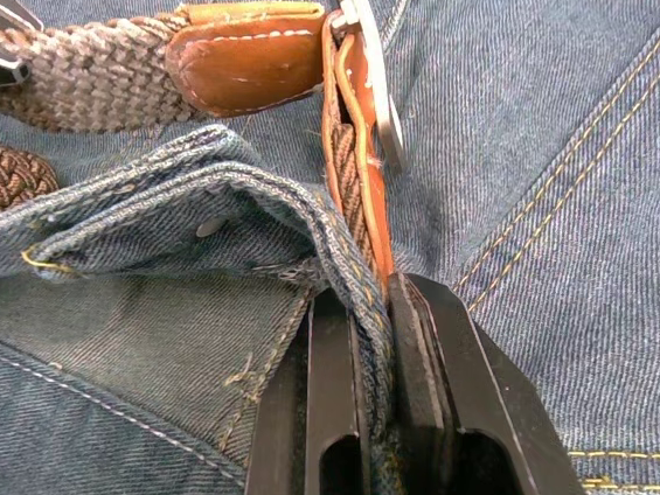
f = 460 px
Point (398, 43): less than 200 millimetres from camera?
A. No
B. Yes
B
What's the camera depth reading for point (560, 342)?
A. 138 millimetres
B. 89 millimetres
B
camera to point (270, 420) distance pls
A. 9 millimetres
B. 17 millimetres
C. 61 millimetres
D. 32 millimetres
C
